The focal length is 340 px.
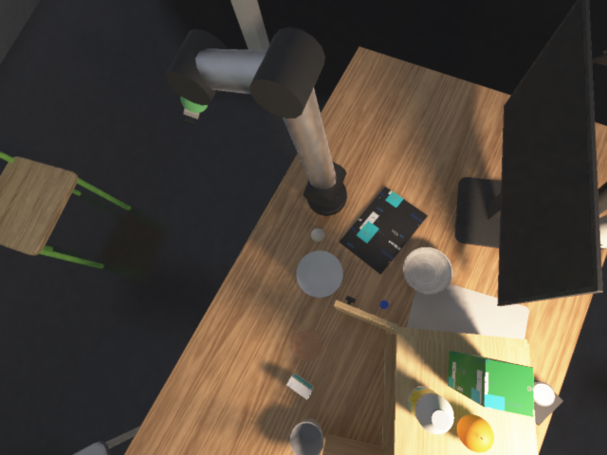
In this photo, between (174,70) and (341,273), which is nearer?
(174,70)

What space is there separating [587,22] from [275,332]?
3.358ft

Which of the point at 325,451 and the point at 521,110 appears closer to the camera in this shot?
the point at 325,451

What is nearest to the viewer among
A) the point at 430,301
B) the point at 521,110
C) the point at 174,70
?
the point at 174,70

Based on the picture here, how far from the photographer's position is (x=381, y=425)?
932 mm

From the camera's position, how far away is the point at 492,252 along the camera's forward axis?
1.02 m

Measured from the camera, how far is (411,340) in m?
0.75

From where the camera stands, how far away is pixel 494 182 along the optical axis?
1072 millimetres

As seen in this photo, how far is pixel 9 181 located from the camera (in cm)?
171.8

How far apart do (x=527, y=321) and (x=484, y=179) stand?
0.44 metres

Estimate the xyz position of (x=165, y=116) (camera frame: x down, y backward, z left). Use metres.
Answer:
(-0.746, -2.279, 0.924)

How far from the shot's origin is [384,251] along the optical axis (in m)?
1.05

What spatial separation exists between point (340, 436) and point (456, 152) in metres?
0.94

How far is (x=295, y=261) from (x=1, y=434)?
79.50 inches

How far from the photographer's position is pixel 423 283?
3.339 ft

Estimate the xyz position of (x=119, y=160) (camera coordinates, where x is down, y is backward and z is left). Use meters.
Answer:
(-0.437, -2.224, 1.200)

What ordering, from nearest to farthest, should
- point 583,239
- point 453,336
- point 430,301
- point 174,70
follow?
point 583,239 < point 174,70 < point 453,336 < point 430,301

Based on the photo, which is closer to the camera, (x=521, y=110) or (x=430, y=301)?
(x=521, y=110)

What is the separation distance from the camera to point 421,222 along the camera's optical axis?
106.6 centimetres

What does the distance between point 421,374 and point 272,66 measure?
67.2 centimetres

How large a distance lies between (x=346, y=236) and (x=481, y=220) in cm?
41.3

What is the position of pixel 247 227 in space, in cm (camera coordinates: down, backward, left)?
(-0.3, -198.0, 32.8)

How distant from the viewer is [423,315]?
1.00 metres
